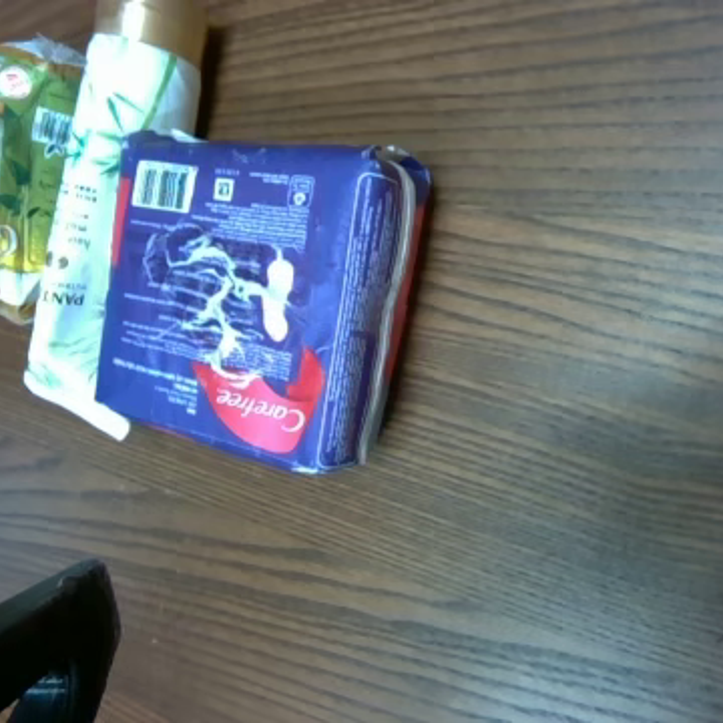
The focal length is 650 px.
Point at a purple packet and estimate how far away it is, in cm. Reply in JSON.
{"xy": [266, 237], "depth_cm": 24.1}
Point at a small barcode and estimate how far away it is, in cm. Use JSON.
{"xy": [163, 179], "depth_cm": 25.9}
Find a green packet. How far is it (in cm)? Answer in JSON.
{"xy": [29, 77], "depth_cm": 30.5}
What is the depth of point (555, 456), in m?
0.260
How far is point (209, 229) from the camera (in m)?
0.250
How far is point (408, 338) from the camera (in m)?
0.284
